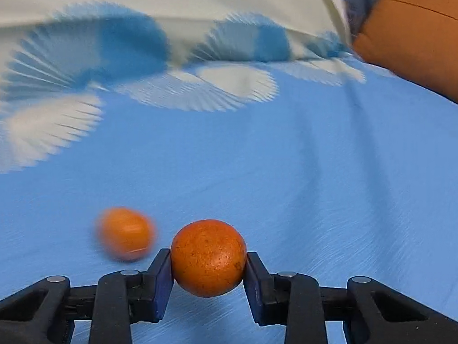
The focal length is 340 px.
Sweeping your eyes across the image from right to left, which do you reach first, the smaller orange fruit at (209, 259) or the blurred twin fruit at (126, 234)? the smaller orange fruit
Someone facing the camera is told to glance toward the blurred twin fruit at (126, 234). With 12 o'clock straight ahead, should they glance nearer 3 o'clock or 9 o'clock? 3 o'clock
